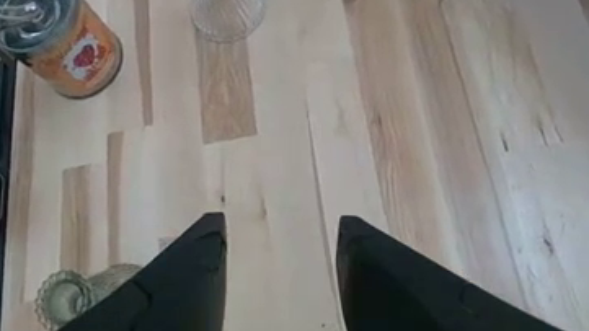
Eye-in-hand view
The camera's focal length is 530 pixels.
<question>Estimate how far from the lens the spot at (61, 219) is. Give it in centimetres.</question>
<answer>43.3 cm.</answer>
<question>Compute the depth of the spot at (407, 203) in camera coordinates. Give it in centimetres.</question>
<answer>40.1 cm.</answer>
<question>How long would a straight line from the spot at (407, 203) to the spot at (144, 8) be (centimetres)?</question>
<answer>30.1 cm.</answer>
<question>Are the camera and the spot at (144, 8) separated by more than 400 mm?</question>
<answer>Yes.</answer>
